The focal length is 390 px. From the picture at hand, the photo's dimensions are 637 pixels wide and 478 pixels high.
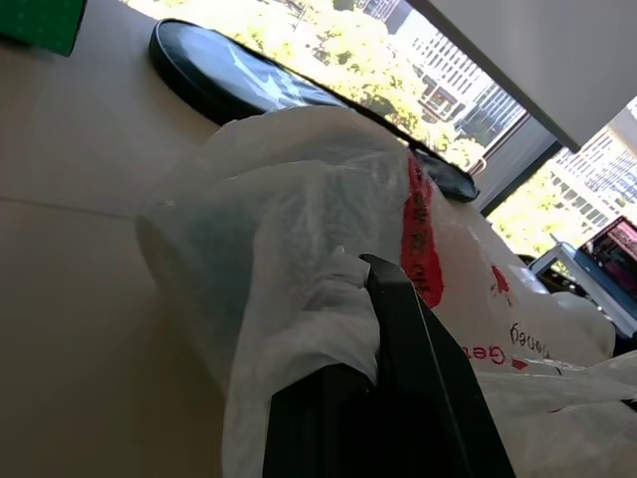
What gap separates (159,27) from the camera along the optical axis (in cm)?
39.6

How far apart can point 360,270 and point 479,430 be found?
3.9cm

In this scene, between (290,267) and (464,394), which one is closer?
(464,394)

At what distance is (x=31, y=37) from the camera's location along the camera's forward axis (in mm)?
266

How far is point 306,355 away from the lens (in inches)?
2.41

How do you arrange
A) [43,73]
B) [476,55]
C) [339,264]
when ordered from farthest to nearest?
[476,55]
[43,73]
[339,264]

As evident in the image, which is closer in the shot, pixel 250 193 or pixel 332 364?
pixel 332 364

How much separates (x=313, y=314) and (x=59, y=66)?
13.47 inches

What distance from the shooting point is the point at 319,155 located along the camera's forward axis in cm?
14.6

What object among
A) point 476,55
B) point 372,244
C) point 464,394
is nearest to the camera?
point 464,394

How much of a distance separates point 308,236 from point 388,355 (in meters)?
0.052

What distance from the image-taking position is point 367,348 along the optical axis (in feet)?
0.204

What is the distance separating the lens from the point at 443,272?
0.146m

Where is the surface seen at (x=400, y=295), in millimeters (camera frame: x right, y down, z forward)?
(15, 10, 73)

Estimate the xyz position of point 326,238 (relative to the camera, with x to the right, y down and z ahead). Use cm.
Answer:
(0.2, -0.1, 11.1)

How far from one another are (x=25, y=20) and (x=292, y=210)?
0.901 ft

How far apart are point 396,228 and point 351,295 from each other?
0.067 meters

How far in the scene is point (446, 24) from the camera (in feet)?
2.338

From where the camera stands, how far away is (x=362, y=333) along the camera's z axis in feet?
0.209

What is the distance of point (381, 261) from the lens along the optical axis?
0.311 ft

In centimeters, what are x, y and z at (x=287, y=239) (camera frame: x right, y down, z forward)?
(-0.8, 0.0, 10.4)

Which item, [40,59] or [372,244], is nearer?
[372,244]
